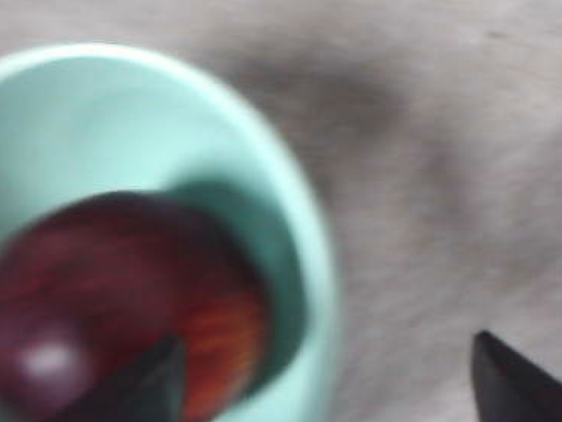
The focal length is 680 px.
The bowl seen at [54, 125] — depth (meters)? It's 0.162 metres away.
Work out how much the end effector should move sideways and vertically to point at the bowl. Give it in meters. It needs 0.064 metres left and 0.028 metres up.
